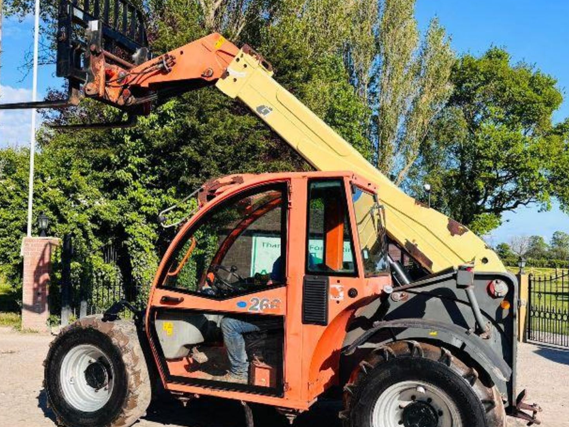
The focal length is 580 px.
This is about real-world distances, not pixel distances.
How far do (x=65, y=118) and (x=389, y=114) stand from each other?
16.7m

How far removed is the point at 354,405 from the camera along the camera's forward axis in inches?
174

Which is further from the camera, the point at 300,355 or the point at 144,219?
the point at 144,219

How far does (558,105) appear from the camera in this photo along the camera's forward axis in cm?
4160

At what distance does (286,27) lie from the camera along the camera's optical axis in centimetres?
1767

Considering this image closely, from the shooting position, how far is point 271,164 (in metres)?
14.6

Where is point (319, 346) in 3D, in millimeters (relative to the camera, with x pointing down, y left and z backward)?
(1095, -285, -4774)

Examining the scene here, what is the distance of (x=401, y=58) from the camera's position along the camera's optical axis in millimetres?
30718

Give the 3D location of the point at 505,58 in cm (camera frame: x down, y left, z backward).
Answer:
(-1090, -1553, -4230)

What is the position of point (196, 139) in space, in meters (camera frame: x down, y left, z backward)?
(-1.66, 1.99, -13.09)

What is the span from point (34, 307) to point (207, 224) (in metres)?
8.06

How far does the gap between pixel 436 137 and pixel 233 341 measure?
118ft

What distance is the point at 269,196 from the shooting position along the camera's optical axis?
17.3 feet

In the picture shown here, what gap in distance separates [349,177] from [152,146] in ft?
28.9

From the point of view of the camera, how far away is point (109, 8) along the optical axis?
698 cm

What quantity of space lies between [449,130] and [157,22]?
89.8ft

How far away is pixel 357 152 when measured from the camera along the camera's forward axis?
6335mm

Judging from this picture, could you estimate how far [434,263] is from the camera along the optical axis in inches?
232

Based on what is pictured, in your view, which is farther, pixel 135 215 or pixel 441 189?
pixel 441 189

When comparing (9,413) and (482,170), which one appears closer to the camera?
(9,413)

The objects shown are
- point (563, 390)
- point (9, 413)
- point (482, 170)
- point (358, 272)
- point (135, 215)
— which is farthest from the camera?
point (482, 170)

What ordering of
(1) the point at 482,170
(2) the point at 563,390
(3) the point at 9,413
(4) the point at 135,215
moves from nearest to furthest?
(3) the point at 9,413
(2) the point at 563,390
(4) the point at 135,215
(1) the point at 482,170

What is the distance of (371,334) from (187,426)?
2373 millimetres
